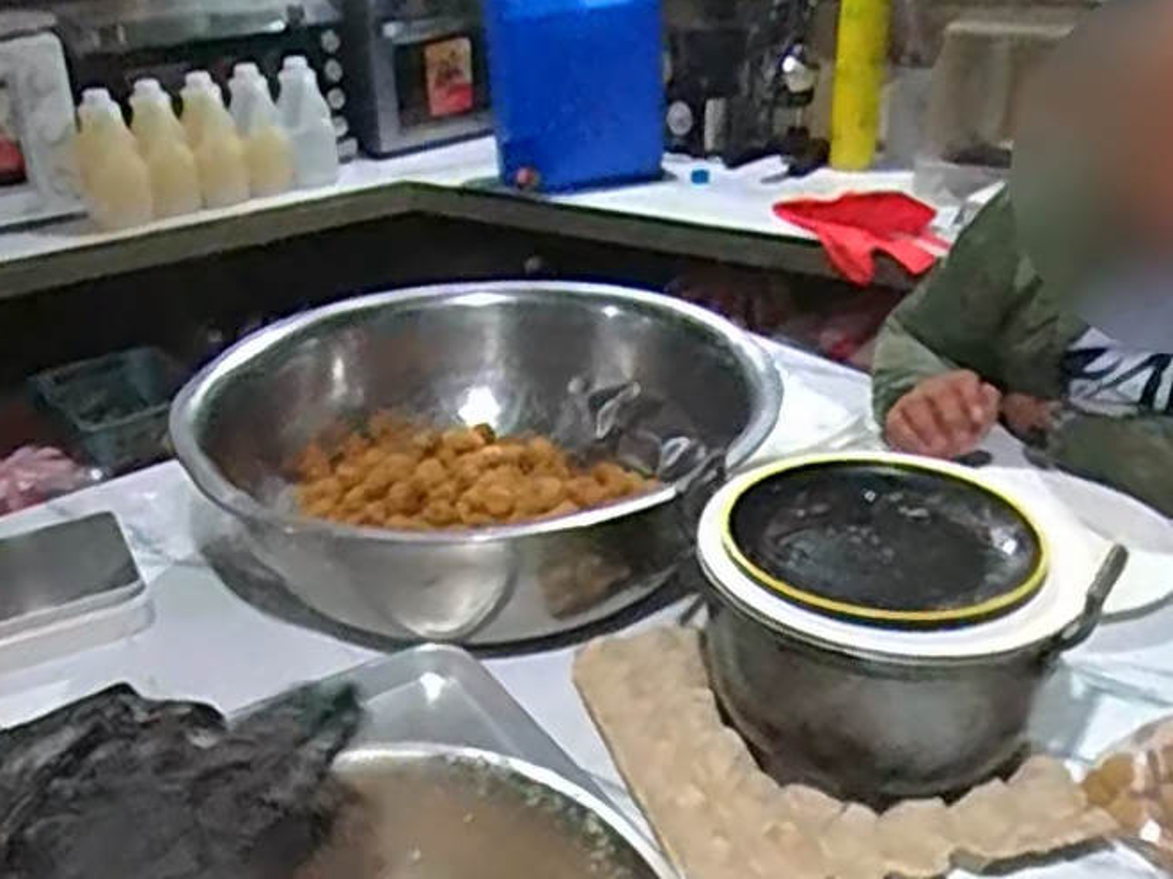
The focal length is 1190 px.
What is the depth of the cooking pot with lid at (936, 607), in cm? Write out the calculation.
Edges: (693, 556), (1128, 556)
Actual size ≈ 30.8 cm
Size in pixels = 1128 - 693 = 435 px
Depth = focal length × actual size / size in pixels = 1190 × 30.8 / 435 = 84.3 cm
